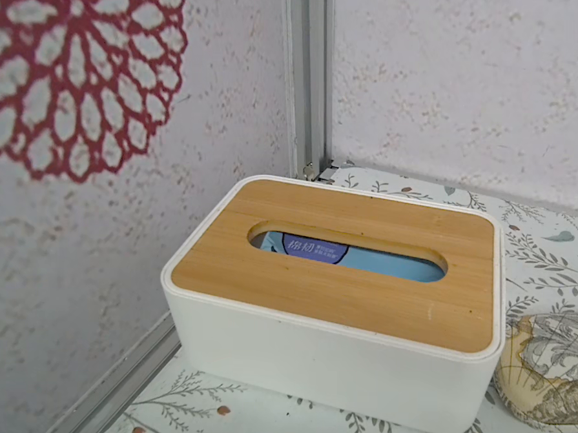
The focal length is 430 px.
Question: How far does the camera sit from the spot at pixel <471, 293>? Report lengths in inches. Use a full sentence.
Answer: The picture puts the spot at pixel <471, 293> at a depth of 8.3 inches.

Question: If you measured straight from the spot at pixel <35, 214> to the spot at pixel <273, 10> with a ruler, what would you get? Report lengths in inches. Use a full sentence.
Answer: The direct distance between the spot at pixel <35, 214> and the spot at pixel <273, 10> works out to 10.5 inches.

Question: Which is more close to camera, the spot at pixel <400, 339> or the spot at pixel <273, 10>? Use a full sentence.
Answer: Of the spot at pixel <400, 339> and the spot at pixel <273, 10>, the camera is closer to the spot at pixel <400, 339>.

